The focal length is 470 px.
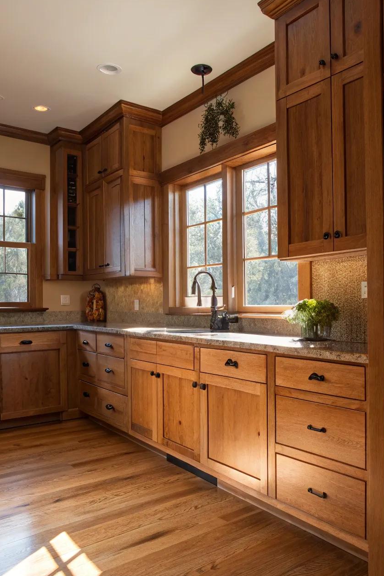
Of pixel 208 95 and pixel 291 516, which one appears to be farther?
pixel 208 95

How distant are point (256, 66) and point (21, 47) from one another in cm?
156

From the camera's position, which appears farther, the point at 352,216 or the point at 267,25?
the point at 267,25

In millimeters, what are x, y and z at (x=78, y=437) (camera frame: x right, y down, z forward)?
(-929, 1234, 3824)

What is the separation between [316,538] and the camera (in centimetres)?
210

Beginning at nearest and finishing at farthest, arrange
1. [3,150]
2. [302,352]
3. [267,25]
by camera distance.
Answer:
1. [302,352]
2. [267,25]
3. [3,150]

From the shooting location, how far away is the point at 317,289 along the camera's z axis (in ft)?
8.69

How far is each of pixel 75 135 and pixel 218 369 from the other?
3207 millimetres

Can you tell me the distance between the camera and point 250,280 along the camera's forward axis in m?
3.38

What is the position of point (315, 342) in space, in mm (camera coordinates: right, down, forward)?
(616, 272, 2306)

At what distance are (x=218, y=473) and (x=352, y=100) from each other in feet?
6.69

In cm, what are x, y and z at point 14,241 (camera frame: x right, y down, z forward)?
(-176, -46, 477)

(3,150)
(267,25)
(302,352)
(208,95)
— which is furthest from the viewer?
(3,150)

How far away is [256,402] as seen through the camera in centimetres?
234

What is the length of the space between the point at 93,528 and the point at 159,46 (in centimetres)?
291

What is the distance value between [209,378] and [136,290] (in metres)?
2.05

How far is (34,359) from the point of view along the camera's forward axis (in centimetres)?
423

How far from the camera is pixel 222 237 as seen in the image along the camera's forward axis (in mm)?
3538

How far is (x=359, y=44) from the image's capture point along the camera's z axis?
2161 millimetres

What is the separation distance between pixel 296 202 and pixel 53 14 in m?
1.85

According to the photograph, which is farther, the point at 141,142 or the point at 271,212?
the point at 141,142

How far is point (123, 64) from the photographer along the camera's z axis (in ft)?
11.2

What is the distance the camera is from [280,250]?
2.50 metres
